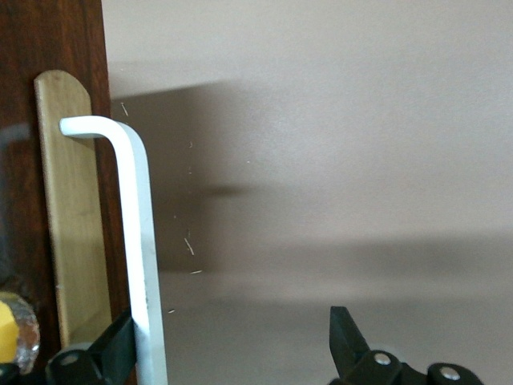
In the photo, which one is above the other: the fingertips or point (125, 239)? Point (125, 239)
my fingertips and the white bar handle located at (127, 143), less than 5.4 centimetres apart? No
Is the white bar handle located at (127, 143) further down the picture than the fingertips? No
